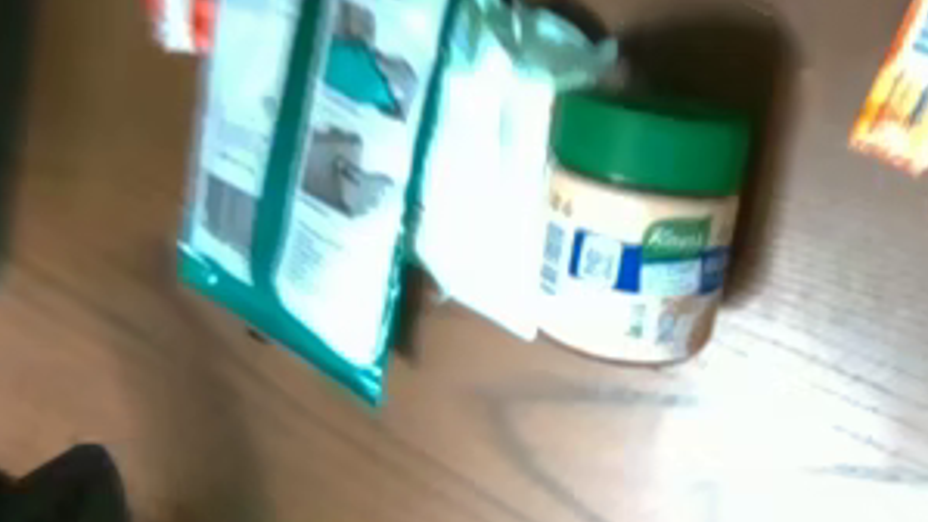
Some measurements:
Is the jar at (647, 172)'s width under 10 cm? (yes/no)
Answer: yes
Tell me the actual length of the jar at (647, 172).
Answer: around 85 mm
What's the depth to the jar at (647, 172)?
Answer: around 317 mm
